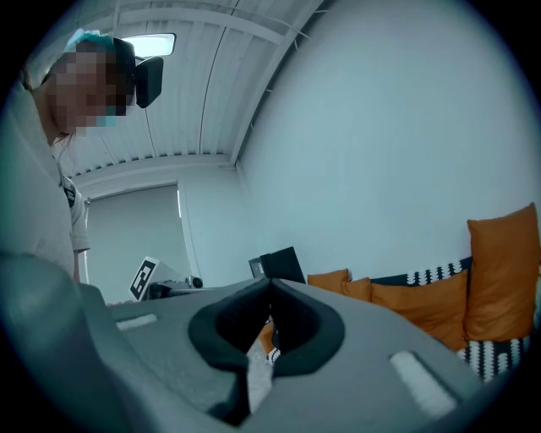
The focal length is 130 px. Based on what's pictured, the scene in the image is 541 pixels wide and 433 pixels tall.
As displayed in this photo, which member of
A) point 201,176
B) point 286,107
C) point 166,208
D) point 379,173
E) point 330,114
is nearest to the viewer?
point 379,173

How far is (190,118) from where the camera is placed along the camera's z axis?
1437 mm

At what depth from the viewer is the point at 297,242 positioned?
142.9cm

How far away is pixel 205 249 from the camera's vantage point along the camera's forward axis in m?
1.807

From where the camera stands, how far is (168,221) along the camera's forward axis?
1.828 metres

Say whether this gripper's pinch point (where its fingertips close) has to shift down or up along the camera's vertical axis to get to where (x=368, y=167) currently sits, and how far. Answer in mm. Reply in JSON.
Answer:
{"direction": "up", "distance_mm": 394}

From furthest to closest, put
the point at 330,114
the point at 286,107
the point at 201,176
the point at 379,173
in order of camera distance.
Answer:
the point at 201,176 → the point at 286,107 → the point at 330,114 → the point at 379,173

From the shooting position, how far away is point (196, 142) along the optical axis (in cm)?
187.7

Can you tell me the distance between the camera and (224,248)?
1.922 meters

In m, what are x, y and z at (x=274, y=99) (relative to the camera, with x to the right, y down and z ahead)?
(0.055, -1.584, 1.358)

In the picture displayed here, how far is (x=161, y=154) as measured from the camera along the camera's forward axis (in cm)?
174.8

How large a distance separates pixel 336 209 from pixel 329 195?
13.4cm

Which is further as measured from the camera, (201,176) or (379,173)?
(201,176)

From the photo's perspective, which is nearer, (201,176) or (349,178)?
(349,178)

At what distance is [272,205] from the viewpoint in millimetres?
1722

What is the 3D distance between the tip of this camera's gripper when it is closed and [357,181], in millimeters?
1008

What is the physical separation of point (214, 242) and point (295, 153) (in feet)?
5.558

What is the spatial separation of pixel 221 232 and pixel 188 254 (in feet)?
1.988

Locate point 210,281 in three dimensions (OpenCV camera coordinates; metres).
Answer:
(-0.879, 0.956, 1.675)

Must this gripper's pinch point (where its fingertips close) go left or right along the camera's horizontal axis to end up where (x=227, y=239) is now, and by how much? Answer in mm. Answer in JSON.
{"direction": "left", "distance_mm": 679}

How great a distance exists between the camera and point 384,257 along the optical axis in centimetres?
69.5

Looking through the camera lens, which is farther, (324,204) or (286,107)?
(286,107)

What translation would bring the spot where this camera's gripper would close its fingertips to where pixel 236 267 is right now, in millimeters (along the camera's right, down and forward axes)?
(-526, 747, 1783)

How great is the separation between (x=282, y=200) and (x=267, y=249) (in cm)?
86.2

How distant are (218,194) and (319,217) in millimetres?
1791

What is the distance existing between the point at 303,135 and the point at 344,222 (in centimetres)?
91.6

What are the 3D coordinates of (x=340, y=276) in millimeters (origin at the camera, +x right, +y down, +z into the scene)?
(567, 481, 903)
